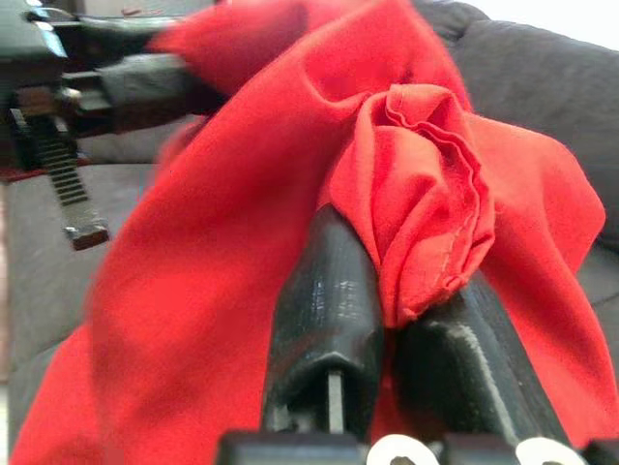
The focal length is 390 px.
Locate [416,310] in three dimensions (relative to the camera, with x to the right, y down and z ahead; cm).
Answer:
(1.6, 1.2, 5.8)

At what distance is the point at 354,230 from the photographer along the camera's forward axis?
6.5cm

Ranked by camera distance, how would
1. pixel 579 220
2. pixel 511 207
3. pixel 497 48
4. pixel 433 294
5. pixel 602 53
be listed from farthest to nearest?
pixel 497 48 → pixel 602 53 → pixel 579 220 → pixel 511 207 → pixel 433 294

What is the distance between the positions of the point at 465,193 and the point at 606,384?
59 millimetres

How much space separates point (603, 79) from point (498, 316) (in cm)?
55.4

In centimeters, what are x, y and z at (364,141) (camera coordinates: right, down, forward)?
(1.0, -1.6, 7.2)

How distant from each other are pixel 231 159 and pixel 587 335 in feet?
0.303

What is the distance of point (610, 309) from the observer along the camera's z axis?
443mm

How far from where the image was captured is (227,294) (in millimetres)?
97

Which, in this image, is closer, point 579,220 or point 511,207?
point 511,207

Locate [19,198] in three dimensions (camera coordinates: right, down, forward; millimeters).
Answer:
(-631, -66, 849)

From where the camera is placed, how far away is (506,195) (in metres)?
0.090

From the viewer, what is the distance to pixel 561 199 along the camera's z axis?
0.105 meters

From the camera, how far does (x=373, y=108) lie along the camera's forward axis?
8.0 centimetres

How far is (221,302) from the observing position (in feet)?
0.316

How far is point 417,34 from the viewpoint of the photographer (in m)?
0.099

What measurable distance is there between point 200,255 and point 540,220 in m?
0.083

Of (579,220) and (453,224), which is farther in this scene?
(579,220)

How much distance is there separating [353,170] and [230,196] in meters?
0.039

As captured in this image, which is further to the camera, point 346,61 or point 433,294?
point 346,61

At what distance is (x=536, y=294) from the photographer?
9.1 cm

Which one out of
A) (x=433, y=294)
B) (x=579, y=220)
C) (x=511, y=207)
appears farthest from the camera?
(x=579, y=220)
